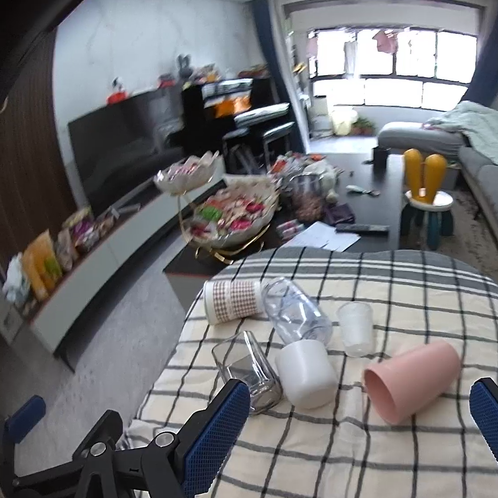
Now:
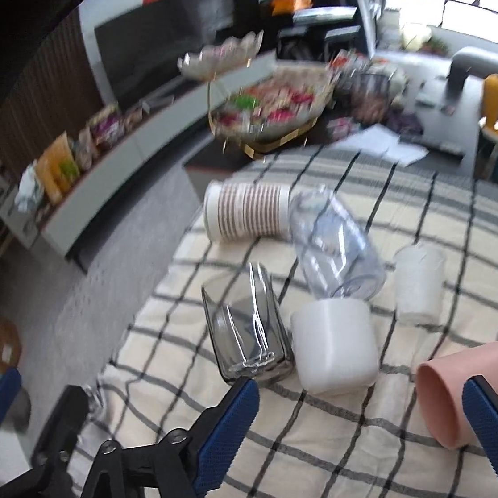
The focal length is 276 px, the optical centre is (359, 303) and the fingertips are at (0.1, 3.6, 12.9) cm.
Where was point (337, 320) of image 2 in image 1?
[305, 352]
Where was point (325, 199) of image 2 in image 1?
[285, 285]
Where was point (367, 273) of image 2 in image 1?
[319, 324]
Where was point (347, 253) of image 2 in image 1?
[306, 319]
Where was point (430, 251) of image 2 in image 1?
[359, 303]
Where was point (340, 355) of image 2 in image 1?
[311, 372]
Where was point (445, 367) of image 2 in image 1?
[379, 368]
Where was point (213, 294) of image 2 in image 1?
[219, 357]
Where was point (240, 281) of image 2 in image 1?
[234, 349]
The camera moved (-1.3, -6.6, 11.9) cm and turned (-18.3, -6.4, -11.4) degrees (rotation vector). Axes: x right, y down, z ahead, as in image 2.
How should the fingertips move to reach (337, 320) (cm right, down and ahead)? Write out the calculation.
Match in image 1: (305, 352)
Lens distortion: small
Corrected for the turn = (305, 352) rotated by (18.3, 6.4, 11.4) degrees = (337, 255)
Disparity in y = 255 - 320 = -65 px
Pixels from centre = 255 - 303 = -48 px
Depth = (focal length * move down - pixels from centre * move ahead) / disparity = (276 * (-6.6) - (-48) * 11.9) / (-65) = (-1821.6 - (-571.2)) / (-65) = -1250.4 / (-65) = 19.2 cm
Right of the camera = (x - centre x) * depth / focal length = (337 - 359) * 19.2 / 276 = -1.5 cm
Down from the camera = (y - centre y) * depth / focal length = (320 - 303) * 19.2 / 276 = 1.2 cm
Offset = (right, down, depth) - fingertips = (-1.5, 1.2, 19.2) - (0.1, 3.6, 12.9) = (-1.6, -2.4, 6.3) cm
Between the fingers? no
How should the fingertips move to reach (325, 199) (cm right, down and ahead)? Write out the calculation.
Match in image 1: (285, 285)
Lens distortion: too large to triangulate
Depth by eye: about 25.4 cm
Right of the camera: about -3.4 cm
Down from the camera: about -10.2 cm
Offset = (right, down, depth) - fingertips = (-3.4, -10.2, 25.4) - (0.1, 3.6, 12.9) = (-3.5, -13.8, 12.5) cm
Between the fingers? no
